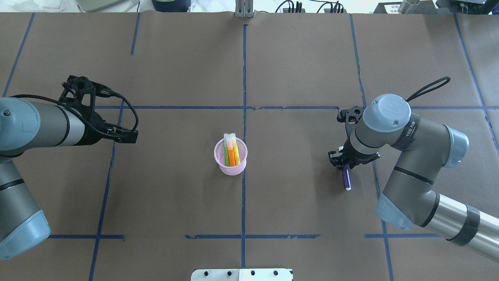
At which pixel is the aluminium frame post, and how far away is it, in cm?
(243, 8), 99.4 cm
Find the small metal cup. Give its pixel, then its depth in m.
(407, 6), 1.074 m
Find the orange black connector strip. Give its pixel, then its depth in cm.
(293, 9), 112.2 cm
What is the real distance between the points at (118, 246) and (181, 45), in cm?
68.7
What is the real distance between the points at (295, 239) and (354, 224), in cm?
17.5
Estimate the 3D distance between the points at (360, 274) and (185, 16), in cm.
102.8
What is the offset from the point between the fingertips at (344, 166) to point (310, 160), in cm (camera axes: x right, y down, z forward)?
-10.0, -1.8, 1.4
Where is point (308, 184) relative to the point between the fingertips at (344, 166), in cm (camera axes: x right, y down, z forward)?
-11.3, 5.1, -1.4
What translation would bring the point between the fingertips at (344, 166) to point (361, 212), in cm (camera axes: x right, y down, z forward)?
3.8, 12.7, -3.7
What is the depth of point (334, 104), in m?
0.90
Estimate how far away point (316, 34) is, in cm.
100.7
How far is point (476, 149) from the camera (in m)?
0.86
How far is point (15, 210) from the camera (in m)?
0.43
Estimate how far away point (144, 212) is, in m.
0.78
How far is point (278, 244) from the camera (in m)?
0.75
